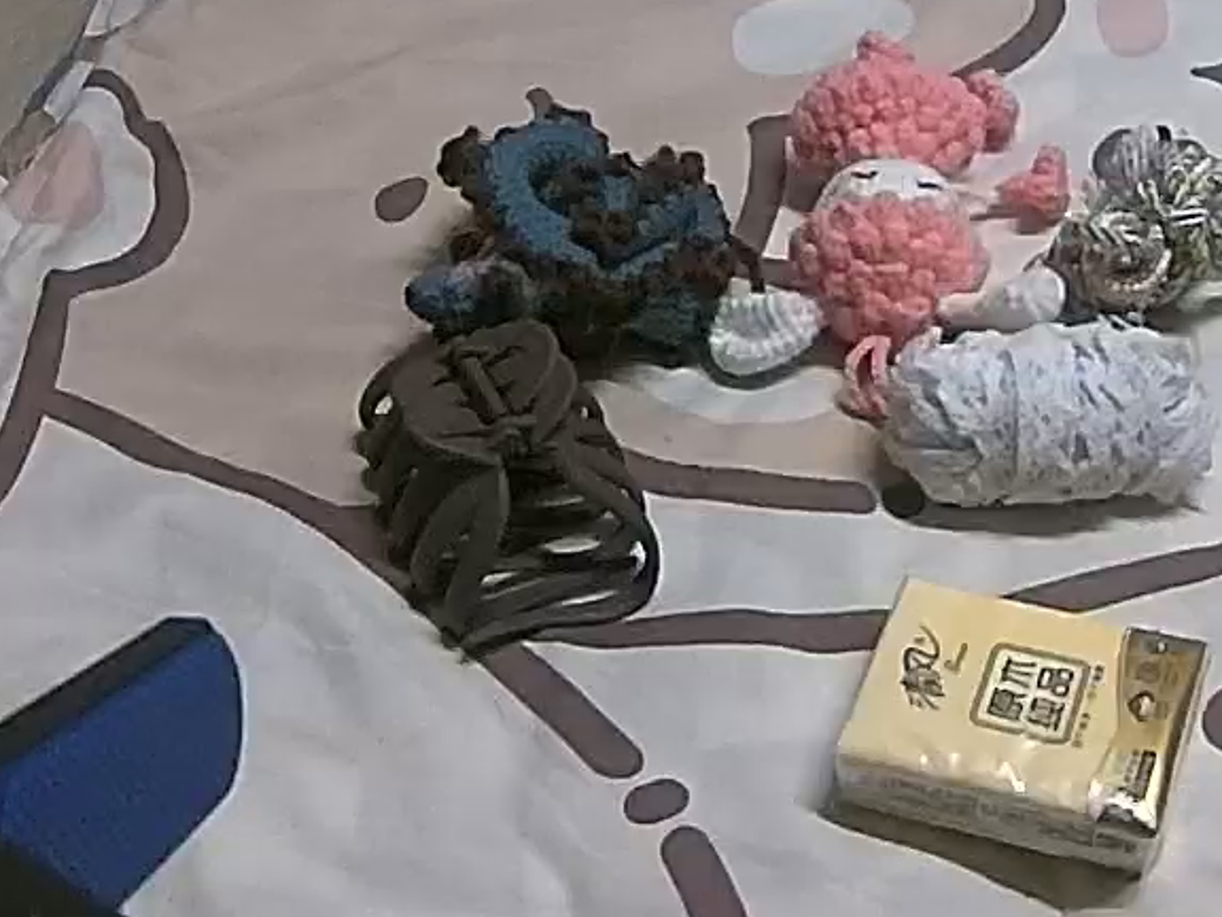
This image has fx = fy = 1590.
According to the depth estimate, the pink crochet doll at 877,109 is 48.0 cm from the camera.
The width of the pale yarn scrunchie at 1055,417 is 4.5 cm.
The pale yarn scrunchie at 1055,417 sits 38.5 cm from the camera.
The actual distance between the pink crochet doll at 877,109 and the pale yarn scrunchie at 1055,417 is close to 13.2 cm.
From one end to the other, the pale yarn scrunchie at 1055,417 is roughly 8.4 cm.
